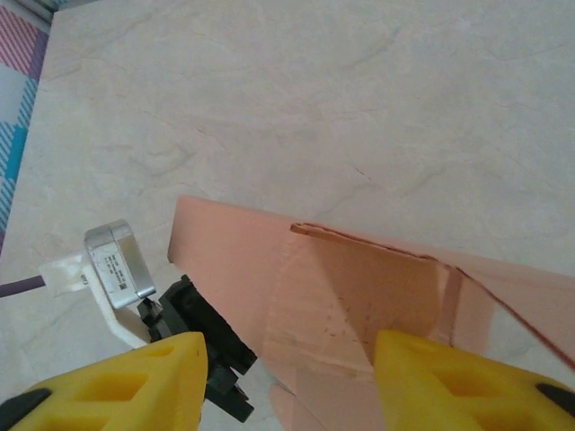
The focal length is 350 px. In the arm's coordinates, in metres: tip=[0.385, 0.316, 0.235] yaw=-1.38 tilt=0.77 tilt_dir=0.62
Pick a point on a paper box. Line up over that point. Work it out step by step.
Paper box: pixel (359, 296)
Spot straight below the gripper: (305, 343)
Offset right in the image ≈ 0.017 m
Offset up in the image ≈ 0.014 m
Image right, in the arm's axes = (cos(yaw), sin(yaw)) = (cos(-1.38), sin(-1.38)) = (0.190, -0.982)
Image up, in the arm's axes = (-sin(yaw), cos(yaw)) = (0.982, 0.190)
Move = offset right × image right + offset up × image up = 0.017 × (0.190, -0.982) + 0.014 × (0.982, 0.190) = (0.017, -0.014) m
New position = tip + move = (0.385, 0.316) + (0.017, -0.014) = (0.402, 0.302) m
Length of the move = √(0.017² + (-0.014)²) = 0.022 m
Lined up before moving (within 0.02 m)? 0.022 ≥ 0.02, so no
